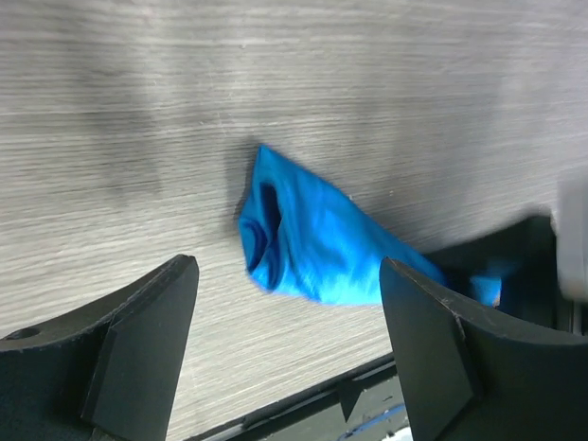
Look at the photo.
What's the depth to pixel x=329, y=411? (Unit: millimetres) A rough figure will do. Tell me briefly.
345 mm from the camera.
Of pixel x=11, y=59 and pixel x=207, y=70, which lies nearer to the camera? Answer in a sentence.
Pixel x=11, y=59 is nearer.
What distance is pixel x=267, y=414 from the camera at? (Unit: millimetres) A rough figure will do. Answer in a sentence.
The camera is 326 mm from pixel x=267, y=414.
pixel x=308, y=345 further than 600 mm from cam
No.
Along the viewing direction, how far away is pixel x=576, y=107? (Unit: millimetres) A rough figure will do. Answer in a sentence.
It's 317 mm away.
